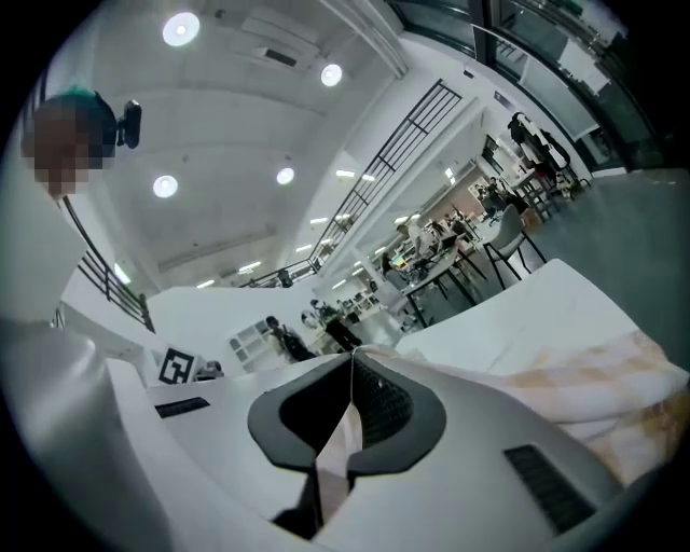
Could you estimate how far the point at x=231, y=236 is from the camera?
about 519.4cm

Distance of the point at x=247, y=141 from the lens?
about 303.8cm

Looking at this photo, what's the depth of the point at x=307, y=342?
about 370.2cm

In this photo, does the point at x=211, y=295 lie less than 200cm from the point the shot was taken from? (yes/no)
no

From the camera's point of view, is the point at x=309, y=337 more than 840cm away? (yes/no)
no

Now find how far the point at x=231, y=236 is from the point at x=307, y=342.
about 491.7cm

